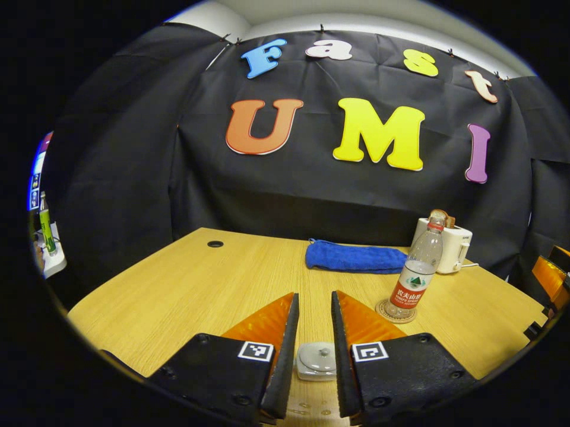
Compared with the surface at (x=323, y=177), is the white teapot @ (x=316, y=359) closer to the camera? yes
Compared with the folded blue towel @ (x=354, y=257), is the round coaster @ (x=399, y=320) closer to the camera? yes
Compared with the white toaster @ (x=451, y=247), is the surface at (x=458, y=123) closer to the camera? no
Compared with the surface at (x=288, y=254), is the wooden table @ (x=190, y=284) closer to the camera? yes
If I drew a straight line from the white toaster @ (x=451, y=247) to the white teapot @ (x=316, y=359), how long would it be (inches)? 19.4 in
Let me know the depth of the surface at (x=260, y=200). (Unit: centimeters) 68.2 cm
